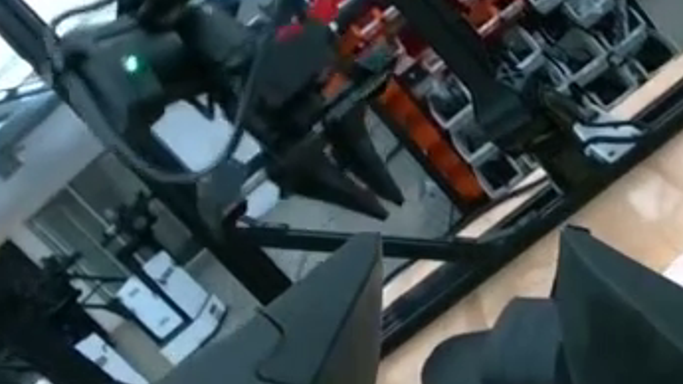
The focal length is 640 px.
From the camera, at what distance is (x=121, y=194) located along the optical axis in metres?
4.582

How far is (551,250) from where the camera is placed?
689mm

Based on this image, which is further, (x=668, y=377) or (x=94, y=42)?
(x=94, y=42)

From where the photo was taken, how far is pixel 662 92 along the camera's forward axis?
0.751 meters

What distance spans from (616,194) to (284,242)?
14.87 inches

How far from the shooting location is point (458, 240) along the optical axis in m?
0.745

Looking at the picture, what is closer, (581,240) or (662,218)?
(581,240)

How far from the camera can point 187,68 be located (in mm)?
450

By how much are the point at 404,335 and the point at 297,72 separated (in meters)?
0.442

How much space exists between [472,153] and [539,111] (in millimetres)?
1789

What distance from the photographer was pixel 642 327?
0.072m

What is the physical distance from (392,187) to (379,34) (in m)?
1.942

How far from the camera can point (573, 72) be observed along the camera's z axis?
217.5 cm

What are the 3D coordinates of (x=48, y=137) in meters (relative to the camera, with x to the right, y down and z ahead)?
(-1.954, -0.376, 4.485)

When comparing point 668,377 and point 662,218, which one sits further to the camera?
point 662,218

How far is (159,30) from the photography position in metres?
0.448

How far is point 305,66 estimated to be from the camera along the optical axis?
0.414 meters

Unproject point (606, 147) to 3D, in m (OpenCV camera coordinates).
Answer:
(0.306, -0.051, 0.711)

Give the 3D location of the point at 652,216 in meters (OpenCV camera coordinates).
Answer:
(0.299, 0.024, 0.592)

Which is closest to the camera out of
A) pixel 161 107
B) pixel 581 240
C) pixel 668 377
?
pixel 668 377

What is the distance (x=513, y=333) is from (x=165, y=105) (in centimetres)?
31.1

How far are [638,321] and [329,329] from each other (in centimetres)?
3.6

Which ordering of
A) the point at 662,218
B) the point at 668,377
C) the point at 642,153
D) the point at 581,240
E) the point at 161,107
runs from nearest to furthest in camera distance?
1. the point at 668,377
2. the point at 581,240
3. the point at 161,107
4. the point at 662,218
5. the point at 642,153
